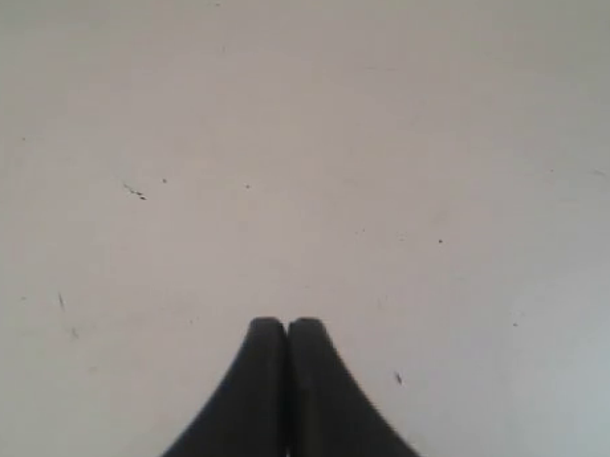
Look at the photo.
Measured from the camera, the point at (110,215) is 301 millimeters away.
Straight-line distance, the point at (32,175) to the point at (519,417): 241 millimeters.
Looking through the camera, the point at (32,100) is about 352 millimeters away.
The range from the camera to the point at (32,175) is 311 millimeters.
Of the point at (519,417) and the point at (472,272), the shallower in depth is the point at (519,417).
